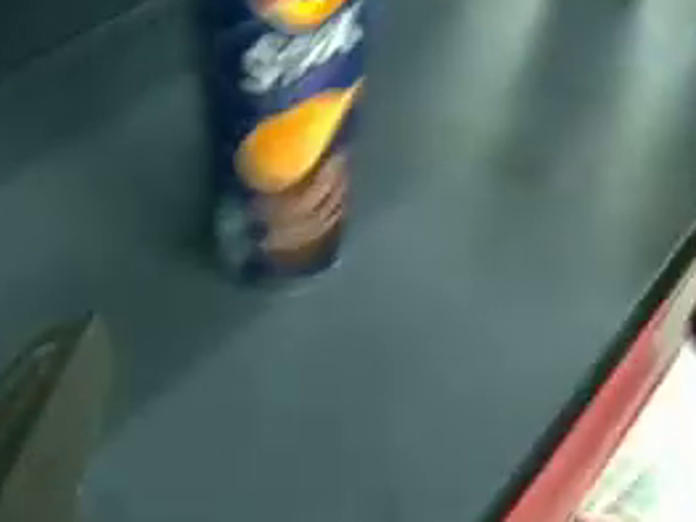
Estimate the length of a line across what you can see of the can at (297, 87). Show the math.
Real span ~ 5.9 cm
Edges: (209, 77), (358, 94)
Span in pixels = sqrt((358 - 209)**2 + (94 - 77)**2) = 150 px
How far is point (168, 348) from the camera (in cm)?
38.0
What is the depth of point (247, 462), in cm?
35.0
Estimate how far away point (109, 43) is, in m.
0.444
